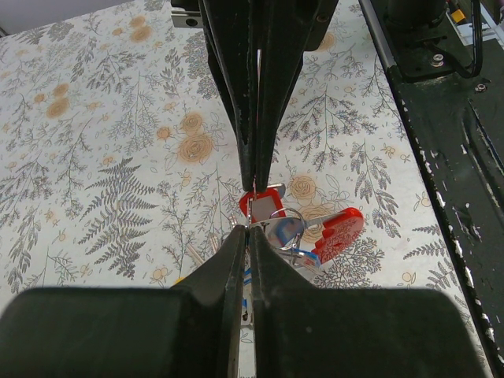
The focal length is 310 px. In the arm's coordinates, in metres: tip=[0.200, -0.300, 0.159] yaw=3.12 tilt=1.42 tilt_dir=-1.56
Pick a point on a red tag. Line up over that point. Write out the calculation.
Red tag: pixel (268, 202)
Going straight down, the gripper lands at: (287, 295)
Offset right in the image ≈ 0.011 m (measured parallel to the ground, though from here the point appears left of the landing spot)
Offset up in the image ≈ 0.017 m
Image right, in the arm's axes = (cos(yaw), sin(yaw)) = (cos(3.12), sin(3.12)) = (-1.000, 0.022)
Image up, in the arm's axes = (-sin(yaw), cos(yaw)) = (-0.022, -1.000)
Move = offset right * image right + offset up * image up = 0.011 * (-1.000, 0.022) + 0.017 * (-0.022, -1.000) = (-0.011, -0.017) m
Target = tip + move = (0.200, -0.300) + (-0.011, -0.017) = (0.189, -0.317) m
Distance to move = sqrt((-0.011)^2 + (-0.017)^2) = 0.02025 m
Lined up already (within 0.02 m)? 0.02025 >= 0.02, so no
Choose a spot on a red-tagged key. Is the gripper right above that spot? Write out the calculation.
Red-tagged key: pixel (342, 228)
Going straight down, the gripper lands at: (287, 295)
Offset right in the image ≈ 0.048 m
Offset up in the image ≈ 0.014 m
Image right, in the arm's axes = (cos(yaw), sin(yaw)) = (cos(3.12), sin(3.12)) = (-1.000, 0.022)
Image up, in the arm's axes = (-sin(yaw), cos(yaw)) = (-0.022, -1.000)
Move = offset right * image right + offset up * image up = 0.048 * (-1.000, 0.022) + 0.014 * (-0.022, -1.000) = (-0.048, -0.013) m
Target = tip + move = (0.200, -0.300) + (-0.048, -0.013) = (0.152, -0.313) m
Distance to move = sqrt((-0.048)^2 + (-0.013)^2) = 0.050 m
Lined up (within 0.02 m)? 0.050 >= 0.02, so no
